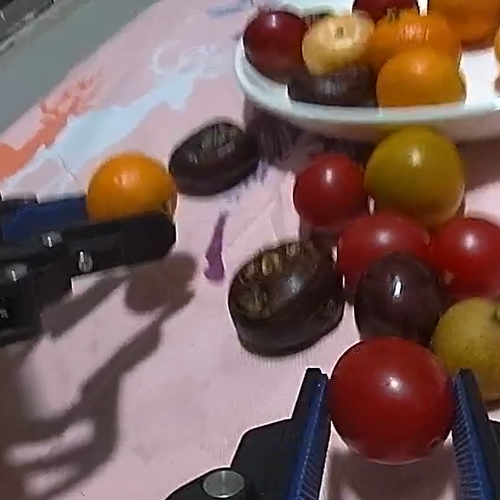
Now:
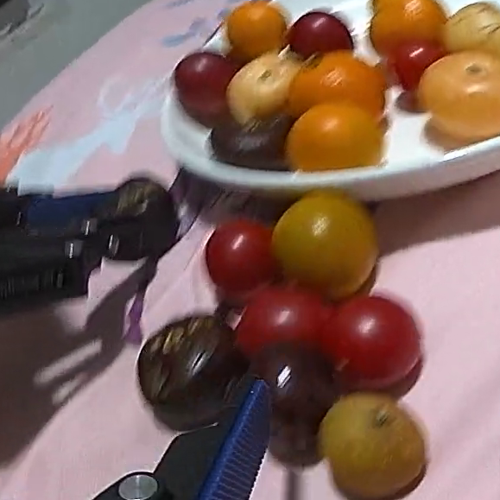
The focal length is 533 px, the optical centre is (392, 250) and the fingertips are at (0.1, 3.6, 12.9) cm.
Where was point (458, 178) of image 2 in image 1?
out of view
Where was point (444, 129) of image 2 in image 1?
out of view
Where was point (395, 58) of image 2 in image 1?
[458, 22]
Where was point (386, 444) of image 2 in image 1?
out of view
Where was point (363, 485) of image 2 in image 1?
[483, 382]
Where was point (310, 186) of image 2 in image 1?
[400, 124]
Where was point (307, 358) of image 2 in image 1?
[418, 269]
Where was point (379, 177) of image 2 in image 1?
[467, 116]
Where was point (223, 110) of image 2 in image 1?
[296, 64]
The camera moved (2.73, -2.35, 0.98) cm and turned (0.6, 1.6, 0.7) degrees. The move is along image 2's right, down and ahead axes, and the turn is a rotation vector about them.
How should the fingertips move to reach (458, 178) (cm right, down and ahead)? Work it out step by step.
Same point in image 1: out of view, so can't triangulate
Depth by eye ≈ 18.9 cm
Right of the camera = (x − centre x) × depth ÷ focal length = (458 − 392) × 18.9 ÷ 533 = 2.3 cm
Down from the camera = (y − centre y) × depth ÷ focal length = (178 − 250) × 18.9 ÷ 533 = -2.6 cm
Offset = (right, down, depth) − fingertips = (2.3, -2.6, 18.9) − (0.1, 3.6, 12.9) = (2.2, -6.2, 6.0) cm
Would the fingertips close on that exact spot? no
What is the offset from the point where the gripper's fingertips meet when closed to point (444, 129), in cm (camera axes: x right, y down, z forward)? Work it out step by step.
Same point in image 1: out of view, so can't triangulate
Depth by eye ≈ 21.9 cm
Right of the camera = (x − centre x) × depth ÷ focal length = (444 − 392) × 21.9 ÷ 533 = 2.1 cm
Down from the camera = (y − centre y) × depth ÷ focal length = (129 − 250) × 21.9 ÷ 533 = -5.0 cm
Offset = (right, down, depth) − fingertips = (2.1, -5.0, 21.9) − (0.1, 3.6, 12.9) = (2.0, -8.6, 9.0) cm
Would the fingertips close on that exact spot? no
